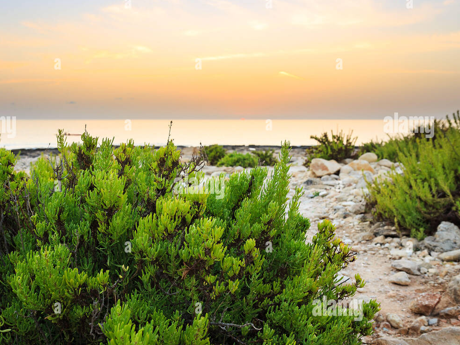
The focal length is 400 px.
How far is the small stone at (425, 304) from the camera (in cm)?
416.0
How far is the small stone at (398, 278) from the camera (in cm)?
489.8
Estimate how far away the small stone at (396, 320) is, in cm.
396.5
